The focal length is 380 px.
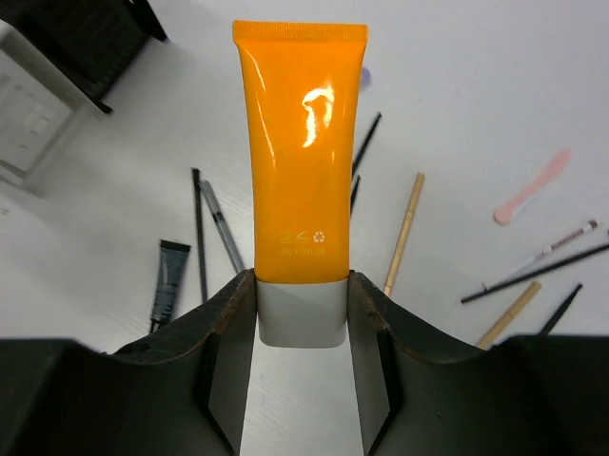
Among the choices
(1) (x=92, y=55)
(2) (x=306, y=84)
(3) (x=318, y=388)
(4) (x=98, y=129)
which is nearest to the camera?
(2) (x=306, y=84)

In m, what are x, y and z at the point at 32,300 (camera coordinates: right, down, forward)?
(-0.252, 0.070, 0.348)

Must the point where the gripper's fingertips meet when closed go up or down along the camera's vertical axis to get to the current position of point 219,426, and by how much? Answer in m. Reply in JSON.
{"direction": "down", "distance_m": 0.023}

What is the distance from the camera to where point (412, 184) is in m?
0.36

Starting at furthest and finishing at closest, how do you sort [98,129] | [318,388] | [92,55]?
[98,129] → [92,55] → [318,388]

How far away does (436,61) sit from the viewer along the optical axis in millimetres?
384

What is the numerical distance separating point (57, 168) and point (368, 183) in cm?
31.3

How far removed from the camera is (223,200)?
0.36 meters

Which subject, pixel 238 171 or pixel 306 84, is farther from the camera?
pixel 238 171

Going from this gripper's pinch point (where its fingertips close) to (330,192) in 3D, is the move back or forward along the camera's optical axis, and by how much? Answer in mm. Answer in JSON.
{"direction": "back", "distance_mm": 19}

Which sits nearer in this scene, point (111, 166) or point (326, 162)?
point (326, 162)

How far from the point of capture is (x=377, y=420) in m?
0.08

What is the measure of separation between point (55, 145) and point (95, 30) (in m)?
0.12

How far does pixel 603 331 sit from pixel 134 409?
15.61 inches

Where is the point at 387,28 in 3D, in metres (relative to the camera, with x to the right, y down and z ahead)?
(0.092, -0.210, 0.395)

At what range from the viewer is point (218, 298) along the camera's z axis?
109 mm

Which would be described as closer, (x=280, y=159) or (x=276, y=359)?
(x=280, y=159)

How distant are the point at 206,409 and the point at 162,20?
1.476ft

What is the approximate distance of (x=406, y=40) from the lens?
0.39 metres

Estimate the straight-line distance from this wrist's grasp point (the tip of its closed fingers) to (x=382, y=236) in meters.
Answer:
0.21

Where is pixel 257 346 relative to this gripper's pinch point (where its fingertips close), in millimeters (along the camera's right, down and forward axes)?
(-39, 85, 181)

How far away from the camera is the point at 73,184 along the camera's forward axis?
0.37 m

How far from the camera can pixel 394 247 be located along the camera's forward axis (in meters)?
0.34

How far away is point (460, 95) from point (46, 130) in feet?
1.32

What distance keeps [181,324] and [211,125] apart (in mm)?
321

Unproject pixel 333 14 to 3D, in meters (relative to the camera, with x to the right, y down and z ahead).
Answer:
(0.035, -0.229, 0.402)

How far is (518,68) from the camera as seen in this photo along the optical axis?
1.240ft
